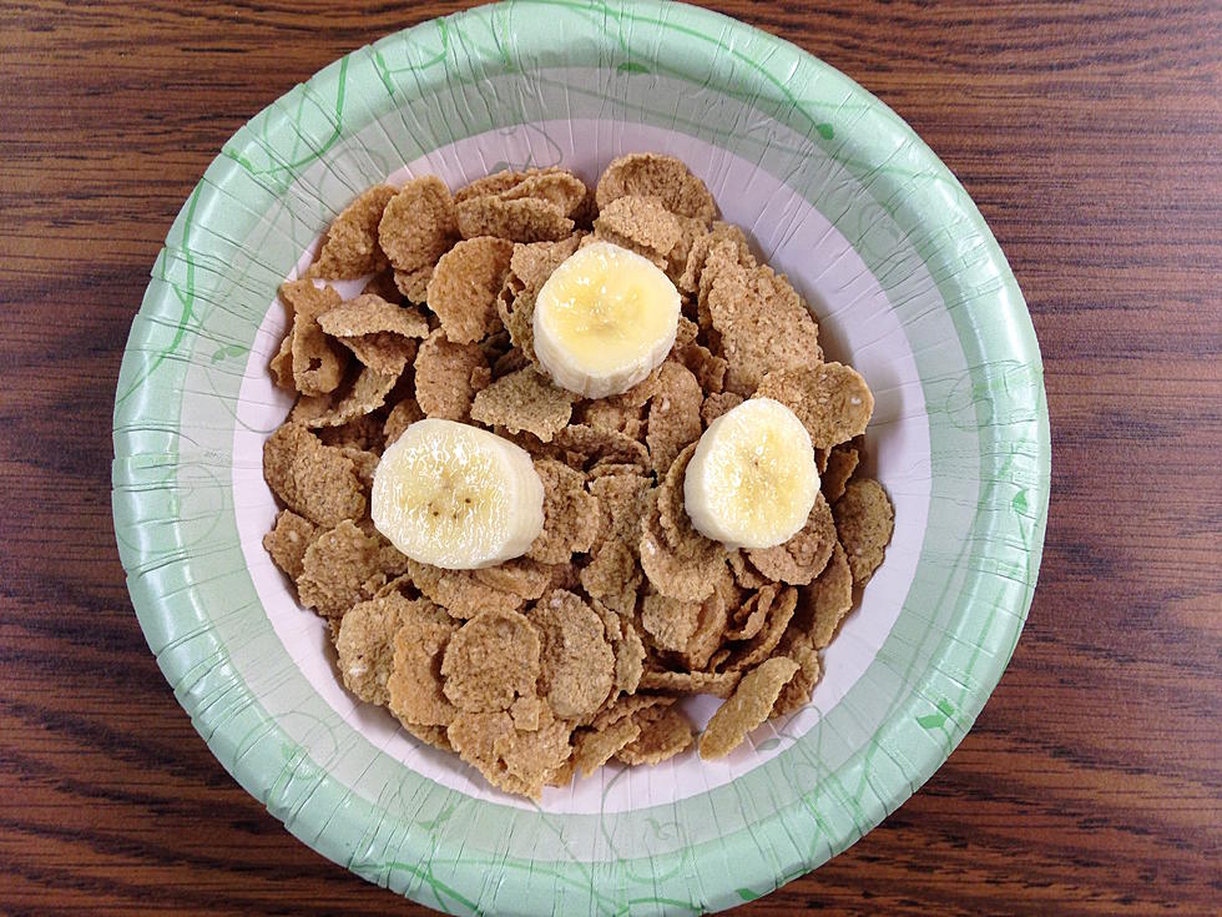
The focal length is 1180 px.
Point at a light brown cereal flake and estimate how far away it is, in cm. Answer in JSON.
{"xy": [756, 322], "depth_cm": 23.5}
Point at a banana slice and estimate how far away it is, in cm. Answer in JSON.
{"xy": [457, 495], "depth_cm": 21.7}
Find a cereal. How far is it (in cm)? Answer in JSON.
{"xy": [597, 468], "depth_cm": 23.2}
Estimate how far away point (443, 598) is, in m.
0.227
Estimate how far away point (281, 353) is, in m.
0.235
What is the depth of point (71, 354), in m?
0.259
